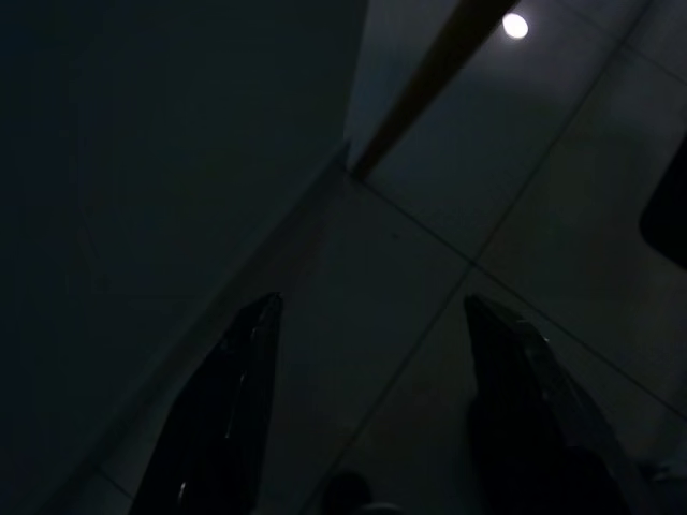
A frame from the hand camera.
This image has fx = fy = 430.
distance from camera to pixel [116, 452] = 0.612 m
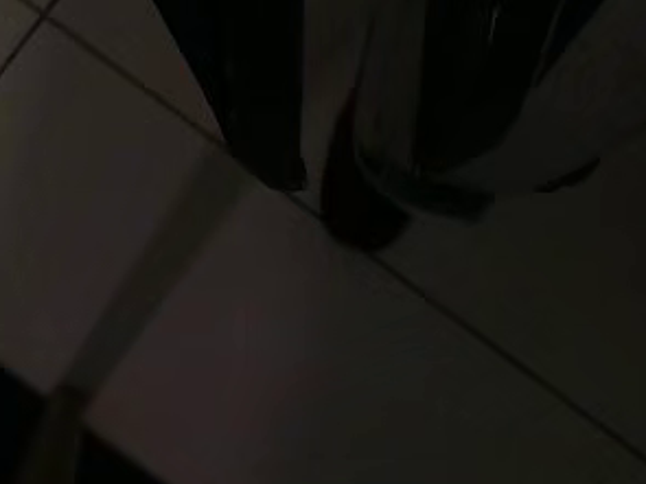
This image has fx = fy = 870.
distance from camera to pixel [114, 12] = 0.665 m
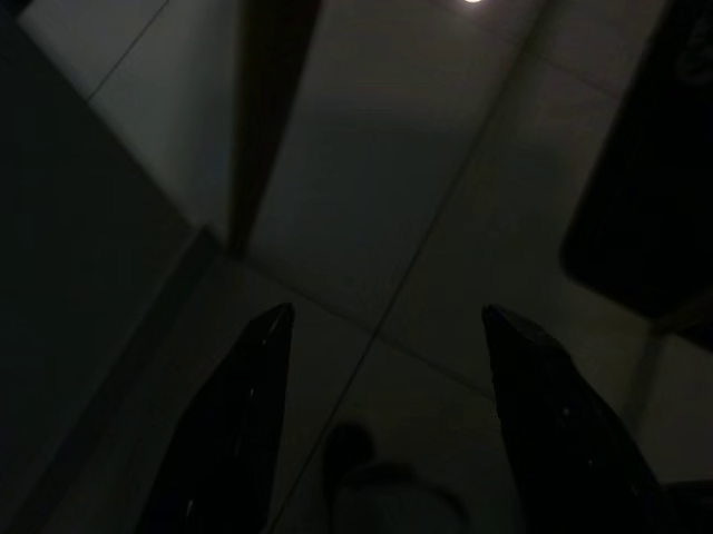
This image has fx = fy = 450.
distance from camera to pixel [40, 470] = 0.506 m
